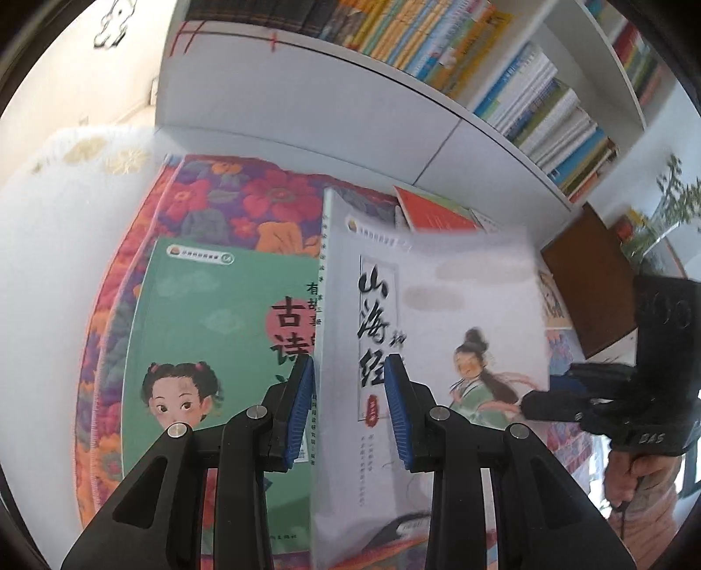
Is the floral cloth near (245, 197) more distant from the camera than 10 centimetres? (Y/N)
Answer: Y
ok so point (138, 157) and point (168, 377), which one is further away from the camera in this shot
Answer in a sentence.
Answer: Point (138, 157) is the farther one.
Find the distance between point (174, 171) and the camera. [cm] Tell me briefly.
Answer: Somewhere near 25.3 centimetres.
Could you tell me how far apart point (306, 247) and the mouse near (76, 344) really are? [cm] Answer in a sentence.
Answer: I'd need a view that shows the mouse, and this one doesn't.
